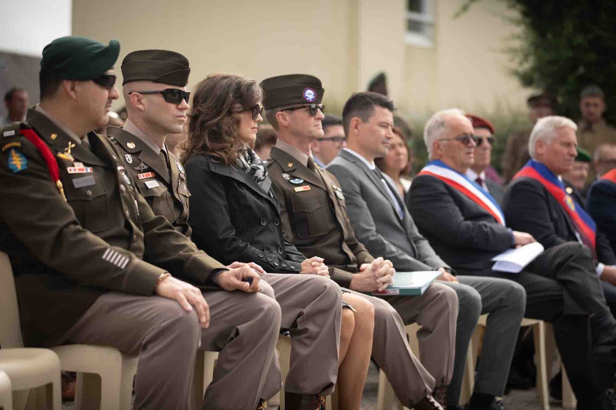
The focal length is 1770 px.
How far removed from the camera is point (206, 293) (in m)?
6.45

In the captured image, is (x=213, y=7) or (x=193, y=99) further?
(x=213, y=7)

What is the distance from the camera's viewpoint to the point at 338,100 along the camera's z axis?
22.3m

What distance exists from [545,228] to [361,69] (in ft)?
42.2

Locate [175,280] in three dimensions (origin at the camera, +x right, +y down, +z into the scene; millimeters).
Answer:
(-444, 253, 5914)

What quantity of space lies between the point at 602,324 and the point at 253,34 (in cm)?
1025

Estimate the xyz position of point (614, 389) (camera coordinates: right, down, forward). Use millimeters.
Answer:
(2004, 1208, 11555)

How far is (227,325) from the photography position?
20.7 feet

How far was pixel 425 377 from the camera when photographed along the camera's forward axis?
25.7ft

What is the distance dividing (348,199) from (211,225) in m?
2.23

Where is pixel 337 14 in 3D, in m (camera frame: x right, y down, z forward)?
(0.39, -2.50, 23.19)

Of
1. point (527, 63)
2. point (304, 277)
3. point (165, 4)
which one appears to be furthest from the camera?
point (527, 63)

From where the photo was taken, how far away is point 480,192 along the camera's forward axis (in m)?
11.0

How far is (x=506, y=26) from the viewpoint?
2934 centimetres

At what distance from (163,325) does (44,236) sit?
0.47 metres

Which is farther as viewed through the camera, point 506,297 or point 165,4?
point 165,4

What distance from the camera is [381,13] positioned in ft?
80.7

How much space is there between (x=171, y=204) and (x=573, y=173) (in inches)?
308

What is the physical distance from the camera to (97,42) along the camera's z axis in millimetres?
6102

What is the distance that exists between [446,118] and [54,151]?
577cm

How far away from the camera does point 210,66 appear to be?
18.2 meters

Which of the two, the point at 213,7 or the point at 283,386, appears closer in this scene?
the point at 283,386

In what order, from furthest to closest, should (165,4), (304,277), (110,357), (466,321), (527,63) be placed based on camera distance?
1. (527,63)
2. (165,4)
3. (466,321)
4. (304,277)
5. (110,357)
